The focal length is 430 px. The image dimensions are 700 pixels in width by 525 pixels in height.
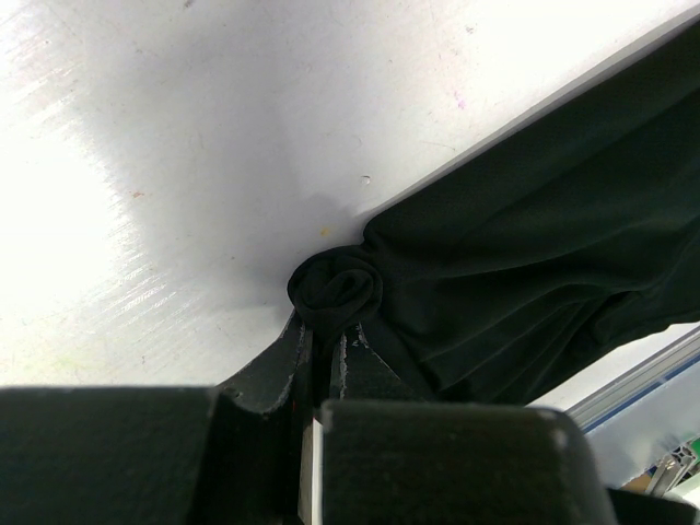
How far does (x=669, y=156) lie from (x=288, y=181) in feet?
0.491

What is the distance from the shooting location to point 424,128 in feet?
0.428

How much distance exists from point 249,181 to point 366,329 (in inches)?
2.91

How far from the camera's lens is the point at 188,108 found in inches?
3.98

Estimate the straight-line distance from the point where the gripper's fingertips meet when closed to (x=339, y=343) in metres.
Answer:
0.043

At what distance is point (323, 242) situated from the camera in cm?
14.3

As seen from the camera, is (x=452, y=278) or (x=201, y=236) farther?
(x=452, y=278)

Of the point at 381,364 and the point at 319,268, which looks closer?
the point at 381,364

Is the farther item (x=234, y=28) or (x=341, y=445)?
(x=234, y=28)

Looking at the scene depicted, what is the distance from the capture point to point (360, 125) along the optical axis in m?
0.121

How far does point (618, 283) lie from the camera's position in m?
0.201

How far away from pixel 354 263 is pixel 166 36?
0.082 metres

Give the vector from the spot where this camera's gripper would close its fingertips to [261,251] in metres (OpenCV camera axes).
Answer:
(-0.021, -0.022, -0.014)

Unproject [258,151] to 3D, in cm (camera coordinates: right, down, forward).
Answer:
(-2.4, -3.1, 11.5)

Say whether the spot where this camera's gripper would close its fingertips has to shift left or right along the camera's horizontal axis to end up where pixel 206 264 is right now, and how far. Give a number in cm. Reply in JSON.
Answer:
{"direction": "left", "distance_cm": 3.8}

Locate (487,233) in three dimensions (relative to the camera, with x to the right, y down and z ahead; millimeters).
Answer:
(51, -12, 157)

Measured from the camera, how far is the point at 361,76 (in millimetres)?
113

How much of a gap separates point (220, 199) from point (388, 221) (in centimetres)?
5.5

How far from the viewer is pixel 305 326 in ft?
0.392

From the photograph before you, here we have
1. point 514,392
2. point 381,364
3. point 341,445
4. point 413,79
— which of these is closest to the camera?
point 341,445

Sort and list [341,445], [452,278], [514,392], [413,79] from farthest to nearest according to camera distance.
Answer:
[514,392]
[452,278]
[413,79]
[341,445]

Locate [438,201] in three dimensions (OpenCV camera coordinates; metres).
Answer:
(0.030, -0.021, 0.145)

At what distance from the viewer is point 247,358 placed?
16.5 centimetres

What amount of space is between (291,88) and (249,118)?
13 millimetres

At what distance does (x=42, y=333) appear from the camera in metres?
0.123

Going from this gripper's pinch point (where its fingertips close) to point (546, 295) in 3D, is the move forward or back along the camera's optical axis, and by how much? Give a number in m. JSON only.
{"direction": "forward", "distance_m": 0.046}
